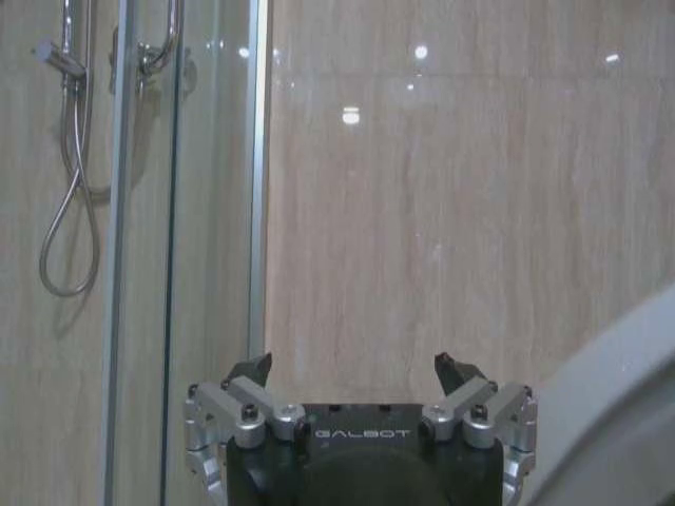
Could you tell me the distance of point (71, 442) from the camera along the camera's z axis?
82.8 centimetres

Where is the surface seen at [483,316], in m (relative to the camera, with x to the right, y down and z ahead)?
(0.325, 0.099, 0.758)

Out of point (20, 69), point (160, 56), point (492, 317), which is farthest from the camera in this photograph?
point (20, 69)

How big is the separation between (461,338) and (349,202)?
343 mm

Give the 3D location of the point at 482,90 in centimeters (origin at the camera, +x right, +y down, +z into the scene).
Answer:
(34.8, -30.0, 81.5)

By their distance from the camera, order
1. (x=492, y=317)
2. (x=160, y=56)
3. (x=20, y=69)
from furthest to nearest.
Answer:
(x=20, y=69), (x=492, y=317), (x=160, y=56)

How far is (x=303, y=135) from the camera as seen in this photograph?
2.759 feet

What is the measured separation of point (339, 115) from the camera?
839mm

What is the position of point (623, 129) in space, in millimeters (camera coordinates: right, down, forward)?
(665, -223, 783)

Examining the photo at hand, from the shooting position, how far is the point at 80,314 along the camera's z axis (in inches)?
33.56

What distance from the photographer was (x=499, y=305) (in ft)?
2.487

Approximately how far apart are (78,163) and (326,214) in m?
0.608

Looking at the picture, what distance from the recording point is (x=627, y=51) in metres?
0.805

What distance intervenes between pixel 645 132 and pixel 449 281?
52.8 centimetres

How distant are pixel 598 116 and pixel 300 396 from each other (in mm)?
846

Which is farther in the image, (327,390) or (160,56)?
(327,390)

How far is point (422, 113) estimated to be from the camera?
82.1 cm

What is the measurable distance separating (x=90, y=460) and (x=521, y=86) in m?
1.229

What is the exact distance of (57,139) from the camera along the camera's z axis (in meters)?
0.877

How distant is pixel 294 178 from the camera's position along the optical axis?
2.724ft

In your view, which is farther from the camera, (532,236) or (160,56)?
(532,236)

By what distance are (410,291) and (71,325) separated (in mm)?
833
